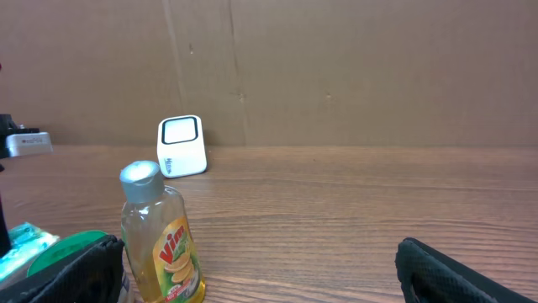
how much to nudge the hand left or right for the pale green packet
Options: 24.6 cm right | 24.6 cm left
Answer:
24.6 cm left
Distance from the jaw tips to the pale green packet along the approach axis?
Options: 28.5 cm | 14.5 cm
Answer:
14.5 cm
